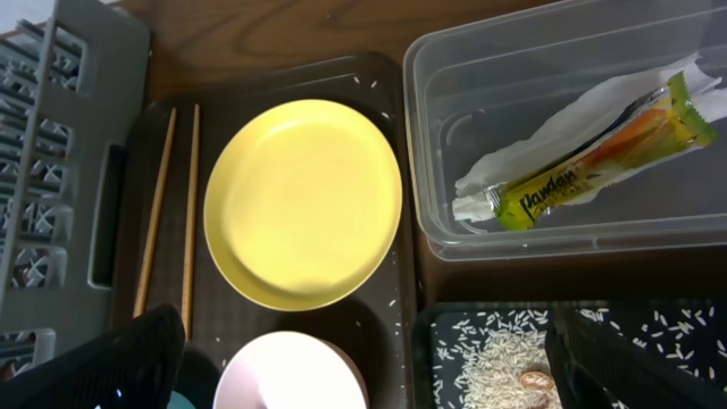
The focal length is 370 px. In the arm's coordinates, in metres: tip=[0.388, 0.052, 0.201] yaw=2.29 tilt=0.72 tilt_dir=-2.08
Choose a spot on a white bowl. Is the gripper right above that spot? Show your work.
White bowl: at (289, 373)
Going straight down, the gripper lands at: (436, 309)
Gap right in the image ≈ -0.123 m
Gap up in the image ≈ -0.053 m
Image right, in the arm's axes = (cos(yaw), sin(yaw)) = (cos(2.29), sin(2.29)) = (-0.659, 0.752)
Image up, in the arm's axes = (-sin(yaw), cos(yaw)) = (-0.752, -0.659)
Move = gap right * image right + gap up * image up = -0.123 * (-0.659, 0.752) + (-0.053) * (-0.752, -0.659) = (0.121, -0.058) m
New position = tip + move = (0.388, 0.052) + (0.121, -0.058) = (0.509, -0.006) m
Distance to move = sqrt(0.121^2 + (-0.058)^2) = 0.134 m
Lined up (within 0.02 m)? 0.134 >= 0.02, so no
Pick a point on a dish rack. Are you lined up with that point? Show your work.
Dish rack: at (74, 58)
Going straight down, the gripper lands at: (436, 309)
Gap right in the image ≈ -0.337 m
Gap up in the image ≈ 0.236 m
Image right, in the arm's axes = (cos(yaw), sin(yaw)) = (cos(2.29), sin(2.29)) = (-0.659, 0.752)
Image up, in the arm's axes = (-sin(yaw), cos(yaw)) = (-0.752, -0.659)
Move = gap right * image right + gap up * image up = -0.337 * (-0.659, 0.752) + 0.236 * (-0.752, -0.659) = (0.045, -0.409) m
New position = tip + move = (0.388, 0.052) + (0.045, -0.409) = (0.433, -0.357) m
Distance to move = sqrt(0.045^2 + (-0.409)^2) = 0.411 m
Lined up (within 0.02 m)? 0.411 >= 0.02, so no
